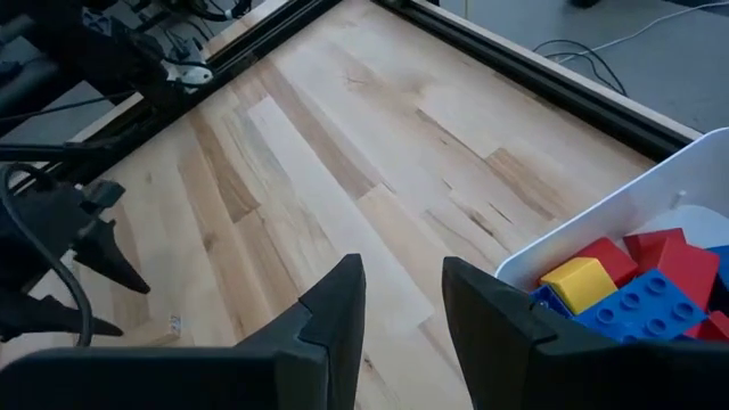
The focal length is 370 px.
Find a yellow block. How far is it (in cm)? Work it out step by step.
Pixel: (581, 280)
Edges: (559, 296), (602, 268)
Apparent span = sqrt((602 - 559)^2 + (296 - 268)^2) = 51 px
Actual span ≈ 3.1 cm
Depth = focal length * actual span / apparent span = 370 * 3.1 / 51 = 22.5 cm
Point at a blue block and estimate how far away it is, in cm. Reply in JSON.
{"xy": [649, 311], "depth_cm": 19.5}
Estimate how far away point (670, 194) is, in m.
0.27
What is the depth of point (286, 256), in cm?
39.6
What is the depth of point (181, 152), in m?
0.56
